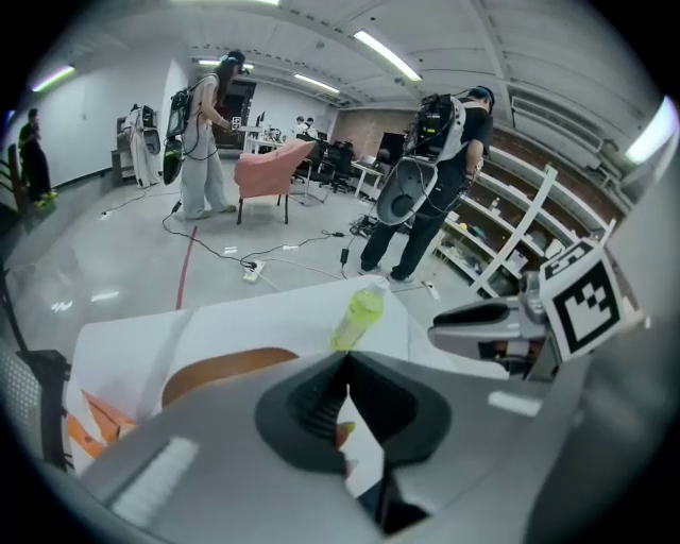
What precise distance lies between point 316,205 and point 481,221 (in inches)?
105.50

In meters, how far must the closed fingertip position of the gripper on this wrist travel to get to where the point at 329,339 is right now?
0.294

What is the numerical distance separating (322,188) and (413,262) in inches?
115.46

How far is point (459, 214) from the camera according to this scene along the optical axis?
2.324m

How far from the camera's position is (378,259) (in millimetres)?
1371

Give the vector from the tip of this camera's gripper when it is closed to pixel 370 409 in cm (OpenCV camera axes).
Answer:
(0.7, 3.0, -3.3)

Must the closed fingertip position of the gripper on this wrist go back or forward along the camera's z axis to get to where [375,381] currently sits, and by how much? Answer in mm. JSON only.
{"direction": "back", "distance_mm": 33}

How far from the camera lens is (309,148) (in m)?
1.267

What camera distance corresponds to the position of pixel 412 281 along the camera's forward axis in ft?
5.089

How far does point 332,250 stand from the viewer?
4.958 ft

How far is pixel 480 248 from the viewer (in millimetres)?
2185

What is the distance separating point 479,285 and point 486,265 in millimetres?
550

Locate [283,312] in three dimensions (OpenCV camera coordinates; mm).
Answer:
(-161, 110, 393)

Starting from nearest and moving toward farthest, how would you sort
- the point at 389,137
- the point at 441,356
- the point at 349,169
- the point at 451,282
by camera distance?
1. the point at 441,356
2. the point at 451,282
3. the point at 389,137
4. the point at 349,169

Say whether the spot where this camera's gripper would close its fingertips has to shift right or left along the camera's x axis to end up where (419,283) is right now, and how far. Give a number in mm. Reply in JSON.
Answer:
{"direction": "right", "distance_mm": 754}

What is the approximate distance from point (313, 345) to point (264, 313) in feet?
0.487

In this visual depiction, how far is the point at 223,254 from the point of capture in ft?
3.326

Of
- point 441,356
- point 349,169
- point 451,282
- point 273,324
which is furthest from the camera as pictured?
point 349,169

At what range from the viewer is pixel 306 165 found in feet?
6.884

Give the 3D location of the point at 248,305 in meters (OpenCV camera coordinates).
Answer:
(-0.250, 0.090, 0.370)

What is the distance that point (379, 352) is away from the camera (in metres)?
0.392

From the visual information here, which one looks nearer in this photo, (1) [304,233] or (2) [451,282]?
(1) [304,233]

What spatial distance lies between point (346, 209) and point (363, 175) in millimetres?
1372

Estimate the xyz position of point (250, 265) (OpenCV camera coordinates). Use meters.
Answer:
(-0.628, -0.037, 0.968)

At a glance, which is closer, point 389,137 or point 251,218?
point 251,218

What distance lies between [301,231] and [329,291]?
1275 millimetres

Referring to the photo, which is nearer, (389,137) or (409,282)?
(409,282)
